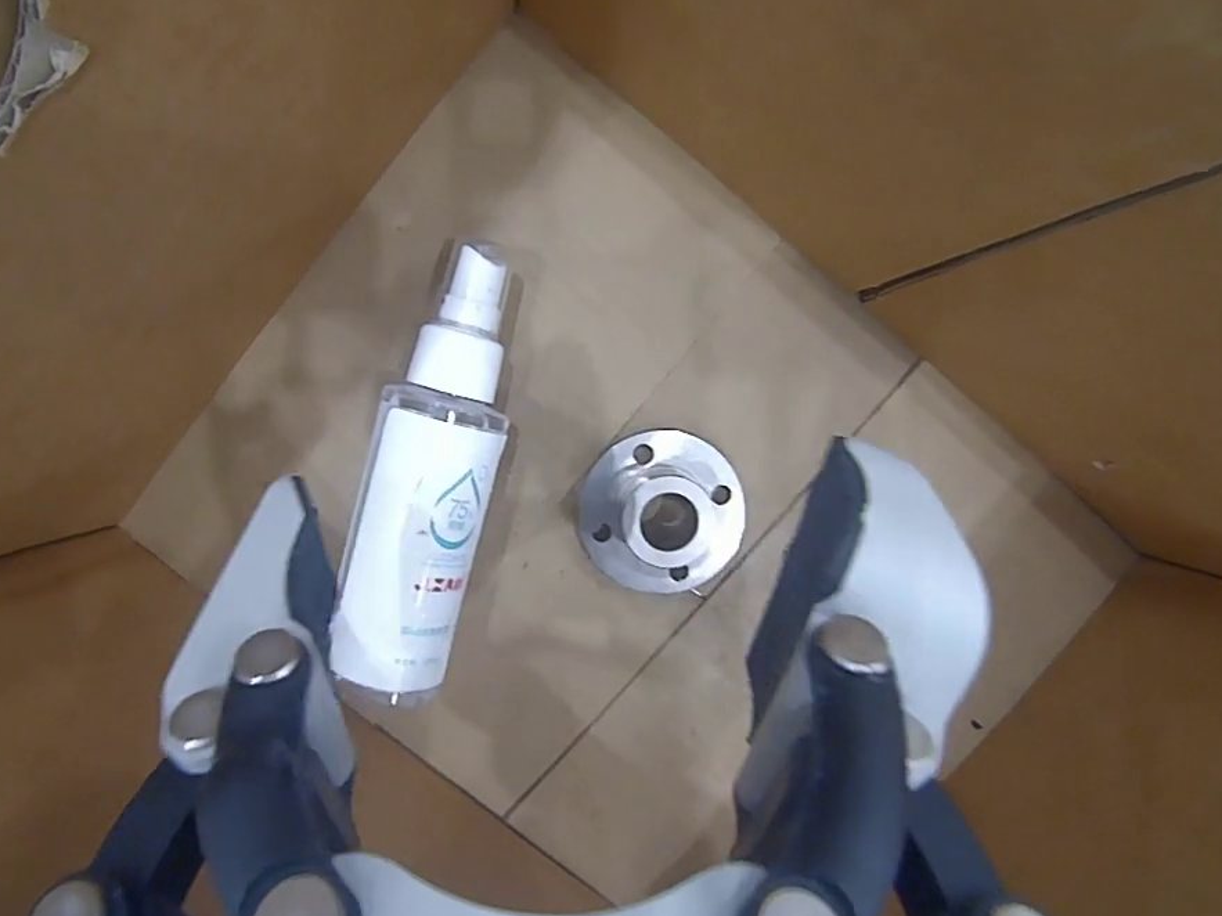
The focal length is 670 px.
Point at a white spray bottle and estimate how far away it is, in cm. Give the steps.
Pixel: (438, 440)
Edge pixels: (376, 699), (485, 244)
Apparent size = √((485 − 376)² + (699 − 244)²) = 468 px
Actual size ≈ 13.5 cm
Depth = focal length × actual size ÷ apparent size = 670 × 13.5 ÷ 468 = 19.3 cm
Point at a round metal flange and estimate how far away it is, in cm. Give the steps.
Pixel: (659, 516)
Edge pixels: (579, 511), (745, 511)
Apparent size = 745 − 579 = 166 px
Actual size ≈ 5.5 cm
Depth = focal length × actual size ÷ apparent size = 670 × 5.5 ÷ 166 = 22.2 cm
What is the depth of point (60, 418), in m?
0.152
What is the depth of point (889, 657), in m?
0.082
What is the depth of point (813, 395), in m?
0.223
